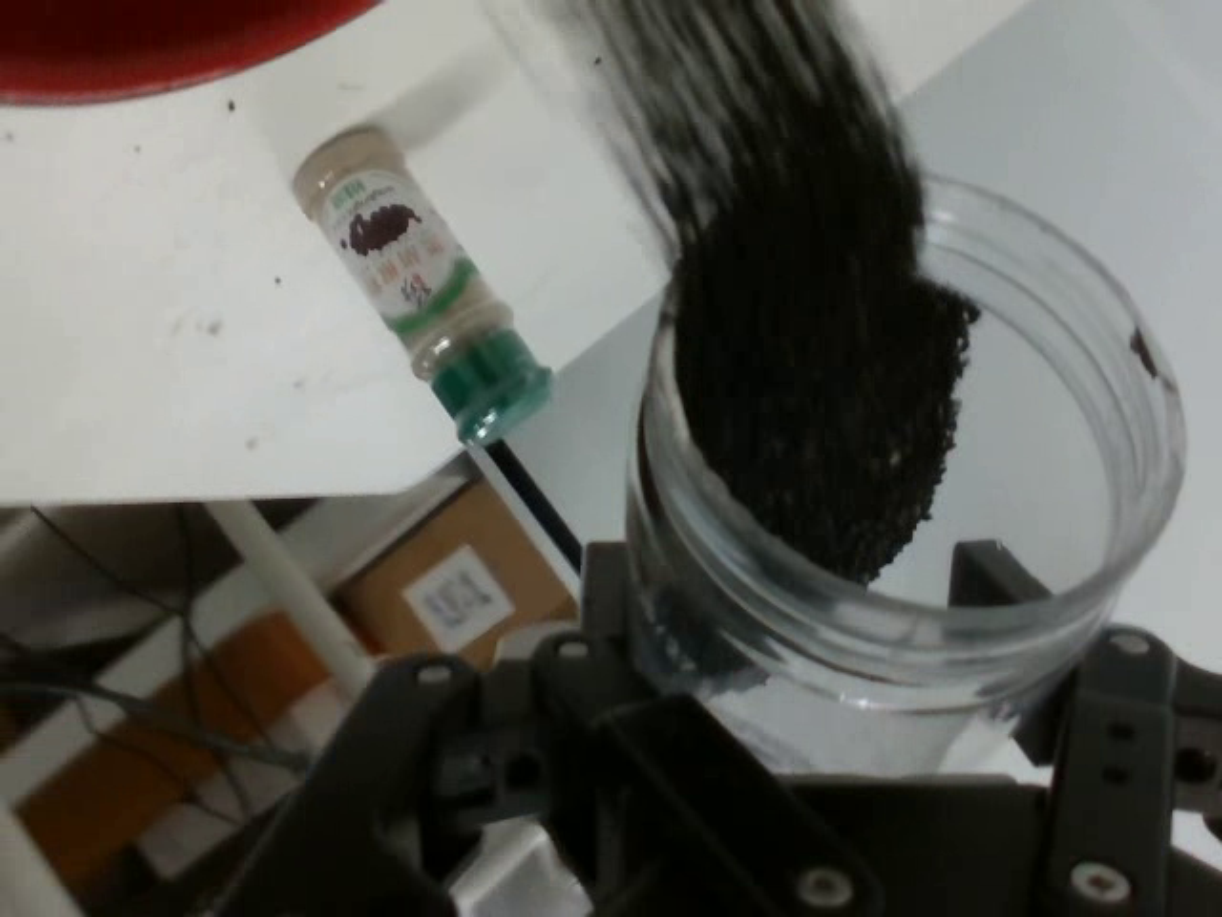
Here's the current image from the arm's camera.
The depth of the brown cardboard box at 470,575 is 1381 mm.
